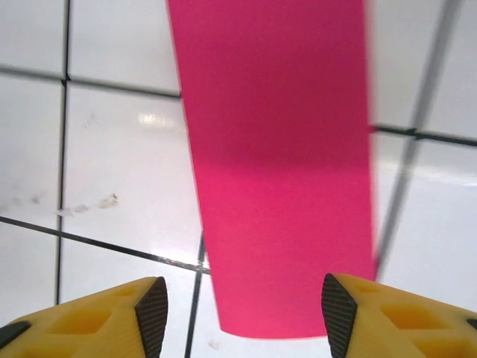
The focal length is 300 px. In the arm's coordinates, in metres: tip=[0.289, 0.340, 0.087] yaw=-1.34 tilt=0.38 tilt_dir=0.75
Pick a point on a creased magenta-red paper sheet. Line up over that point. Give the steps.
Creased magenta-red paper sheet: pixel (272, 70)
Spot straight below the gripper: (269, 225)
Error right in the image ≈ 0.003 m
Error up in the image ≈ 0.083 m
Image right, in the arm's axes = (cos(yaw), sin(yaw)) = (cos(-1.34), sin(-1.34)) = (0.229, -0.973)
Image up, in the arm's axes = (-sin(yaw), cos(yaw)) = (0.973, 0.229)
Move = error right * image right + error up * image up = 0.003 * (0.229, -0.973) + 0.083 * (0.973, 0.229) = (0.081, 0.016) m
Target = tip + move = (0.289, 0.340) + (0.081, 0.016) = (0.370, 0.356) m
Distance to move = sqrt(0.081^2 + 0.016^2) = 0.083 m
Already lined up (within 0.02 m)? 0.083 >= 0.02, so no
